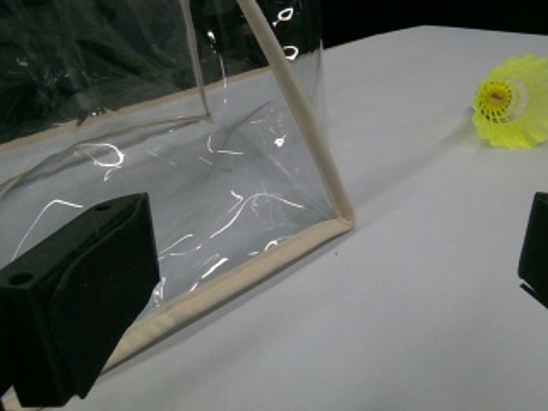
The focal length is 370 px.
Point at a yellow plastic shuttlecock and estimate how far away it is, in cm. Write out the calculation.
Position in the image: (521, 103)
Edges: (521, 57), (521, 148)
Size in the image = 148 − 57 = 91 px
Real size ≈ 6.4 cm
Distance = focal length × real size / size in the image = 370 × 6.4 / 91 = 26.0 cm
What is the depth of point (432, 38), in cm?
58.0
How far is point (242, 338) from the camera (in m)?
0.156
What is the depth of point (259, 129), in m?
0.330
